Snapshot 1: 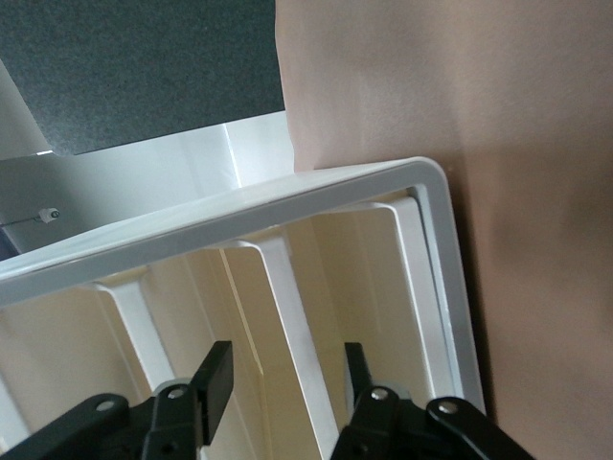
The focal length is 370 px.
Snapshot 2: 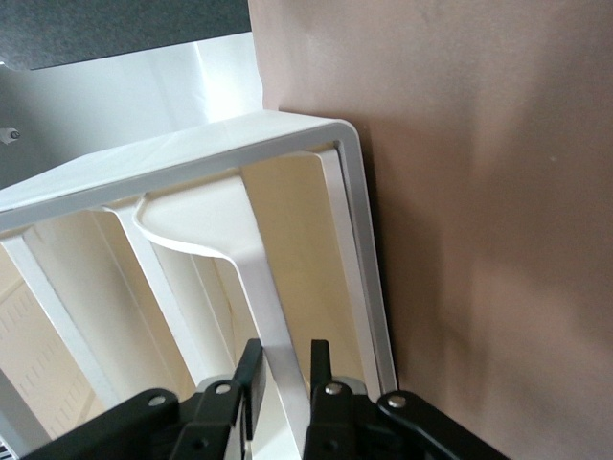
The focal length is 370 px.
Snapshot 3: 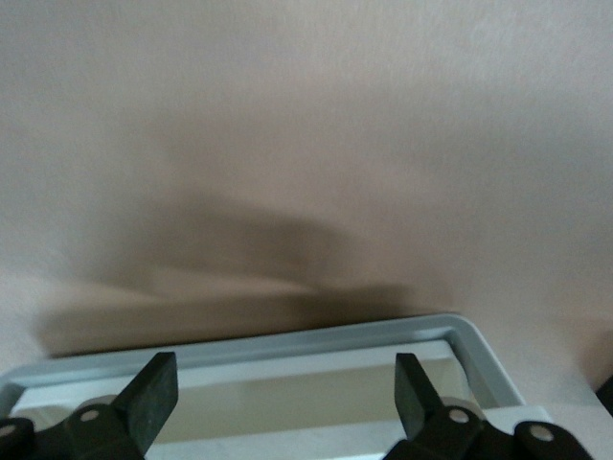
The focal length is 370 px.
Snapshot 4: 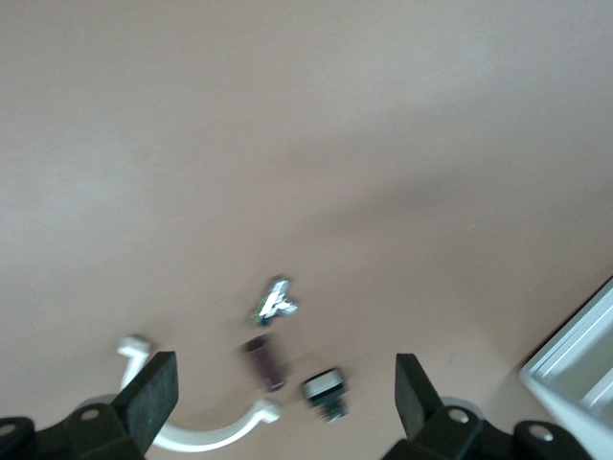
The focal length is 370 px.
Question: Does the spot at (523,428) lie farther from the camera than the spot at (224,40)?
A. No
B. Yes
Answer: A. No

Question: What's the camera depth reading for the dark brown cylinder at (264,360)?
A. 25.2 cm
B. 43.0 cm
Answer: B. 43.0 cm

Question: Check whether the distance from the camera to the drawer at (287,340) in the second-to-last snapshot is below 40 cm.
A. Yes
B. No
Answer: A. Yes

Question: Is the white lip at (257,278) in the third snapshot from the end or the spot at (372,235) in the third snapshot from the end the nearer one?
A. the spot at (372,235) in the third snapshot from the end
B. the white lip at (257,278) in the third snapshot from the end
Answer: B. the white lip at (257,278) in the third snapshot from the end

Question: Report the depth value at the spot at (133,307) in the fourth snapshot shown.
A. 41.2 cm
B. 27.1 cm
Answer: A. 41.2 cm

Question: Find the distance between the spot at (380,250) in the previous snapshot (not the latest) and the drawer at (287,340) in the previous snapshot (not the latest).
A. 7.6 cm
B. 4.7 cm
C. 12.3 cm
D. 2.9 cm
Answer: A. 7.6 cm

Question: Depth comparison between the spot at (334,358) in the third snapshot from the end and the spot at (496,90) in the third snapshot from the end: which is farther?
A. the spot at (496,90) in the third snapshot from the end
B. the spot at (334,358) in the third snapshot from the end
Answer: B. the spot at (334,358) in the third snapshot from the end

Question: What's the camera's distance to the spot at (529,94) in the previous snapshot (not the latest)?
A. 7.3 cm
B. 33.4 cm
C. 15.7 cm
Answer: C. 15.7 cm

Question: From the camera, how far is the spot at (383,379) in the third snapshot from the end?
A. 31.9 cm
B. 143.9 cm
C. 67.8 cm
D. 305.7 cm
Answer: A. 31.9 cm

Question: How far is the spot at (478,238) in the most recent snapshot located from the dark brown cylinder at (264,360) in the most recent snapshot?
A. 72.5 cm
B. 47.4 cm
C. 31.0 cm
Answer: C. 31.0 cm

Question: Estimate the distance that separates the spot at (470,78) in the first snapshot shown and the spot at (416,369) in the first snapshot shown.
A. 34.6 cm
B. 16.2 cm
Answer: B. 16.2 cm

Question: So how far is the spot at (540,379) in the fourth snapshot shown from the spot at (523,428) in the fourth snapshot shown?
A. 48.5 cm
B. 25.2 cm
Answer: A. 48.5 cm

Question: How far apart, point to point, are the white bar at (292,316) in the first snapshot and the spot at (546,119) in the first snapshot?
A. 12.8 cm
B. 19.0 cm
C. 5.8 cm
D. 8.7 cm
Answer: A. 12.8 cm

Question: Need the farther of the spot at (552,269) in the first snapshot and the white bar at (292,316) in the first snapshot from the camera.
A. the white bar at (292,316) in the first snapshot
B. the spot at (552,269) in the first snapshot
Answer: A. the white bar at (292,316) in the first snapshot

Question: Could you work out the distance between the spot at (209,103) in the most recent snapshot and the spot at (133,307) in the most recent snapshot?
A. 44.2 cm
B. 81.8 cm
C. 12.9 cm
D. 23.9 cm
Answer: D. 23.9 cm

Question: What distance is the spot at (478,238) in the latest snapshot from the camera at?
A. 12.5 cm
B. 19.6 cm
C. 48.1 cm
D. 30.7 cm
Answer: C. 48.1 cm

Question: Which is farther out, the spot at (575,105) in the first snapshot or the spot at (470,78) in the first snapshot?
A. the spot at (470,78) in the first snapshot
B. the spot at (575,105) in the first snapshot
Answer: A. the spot at (470,78) in the first snapshot

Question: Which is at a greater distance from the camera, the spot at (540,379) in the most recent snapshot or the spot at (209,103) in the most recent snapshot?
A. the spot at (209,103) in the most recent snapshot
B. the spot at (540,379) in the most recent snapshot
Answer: B. the spot at (540,379) in the most recent snapshot

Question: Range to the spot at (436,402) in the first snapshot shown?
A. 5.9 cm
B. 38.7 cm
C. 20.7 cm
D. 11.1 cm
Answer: D. 11.1 cm

